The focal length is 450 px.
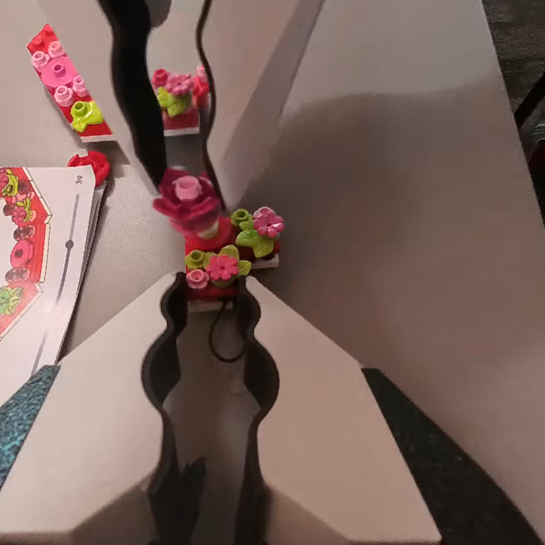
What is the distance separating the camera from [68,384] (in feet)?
0.270

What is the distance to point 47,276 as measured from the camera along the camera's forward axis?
0.505 feet

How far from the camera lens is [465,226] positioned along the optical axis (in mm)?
178

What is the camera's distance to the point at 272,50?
100 millimetres

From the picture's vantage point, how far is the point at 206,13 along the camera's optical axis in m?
0.099

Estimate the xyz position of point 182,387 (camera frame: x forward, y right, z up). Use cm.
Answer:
(14.3, -3.1, -3.9)

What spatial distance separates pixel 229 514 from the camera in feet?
0.419

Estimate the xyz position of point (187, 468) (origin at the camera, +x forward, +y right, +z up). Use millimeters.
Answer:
(132, -27, -63)

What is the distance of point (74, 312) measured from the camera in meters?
0.151

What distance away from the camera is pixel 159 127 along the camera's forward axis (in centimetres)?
13.1

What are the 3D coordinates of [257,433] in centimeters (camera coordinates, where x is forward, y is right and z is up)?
(7.7, -0.3, -2.9)

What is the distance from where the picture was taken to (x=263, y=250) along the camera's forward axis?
5.75 inches
